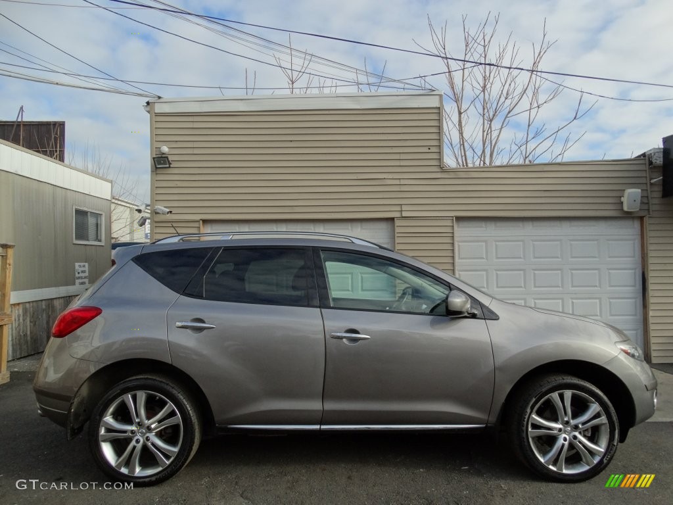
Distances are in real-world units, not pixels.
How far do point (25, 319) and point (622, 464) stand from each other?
28.2 ft

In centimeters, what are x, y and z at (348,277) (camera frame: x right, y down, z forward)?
(9, 19, 351)

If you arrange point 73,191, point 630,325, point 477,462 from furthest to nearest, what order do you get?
point 73,191 → point 630,325 → point 477,462

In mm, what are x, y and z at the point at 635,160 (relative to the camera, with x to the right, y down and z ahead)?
(4537, -1393, 7145)

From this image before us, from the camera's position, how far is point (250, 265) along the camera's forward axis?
3.51m

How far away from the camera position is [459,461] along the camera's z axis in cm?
359

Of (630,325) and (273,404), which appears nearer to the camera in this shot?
(273,404)

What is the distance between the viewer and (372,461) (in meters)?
3.58

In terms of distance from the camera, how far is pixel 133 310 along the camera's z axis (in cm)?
327

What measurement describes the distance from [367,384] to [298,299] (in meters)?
0.76

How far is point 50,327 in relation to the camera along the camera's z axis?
28.1ft

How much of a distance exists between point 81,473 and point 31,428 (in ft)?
4.54

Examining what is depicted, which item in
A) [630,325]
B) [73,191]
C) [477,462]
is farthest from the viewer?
[73,191]

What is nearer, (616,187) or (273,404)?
(273,404)

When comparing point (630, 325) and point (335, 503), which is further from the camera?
point (630, 325)

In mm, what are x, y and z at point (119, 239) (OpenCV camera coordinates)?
(-9863, -614, 21422)

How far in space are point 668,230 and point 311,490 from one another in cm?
675

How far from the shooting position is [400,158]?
23.8 feet

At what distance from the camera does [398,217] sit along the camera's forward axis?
719 centimetres

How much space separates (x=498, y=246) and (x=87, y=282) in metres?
8.28

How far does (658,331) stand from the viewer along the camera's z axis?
7.04m

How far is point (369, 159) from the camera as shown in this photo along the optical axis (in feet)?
23.8

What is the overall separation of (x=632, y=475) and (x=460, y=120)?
453 inches
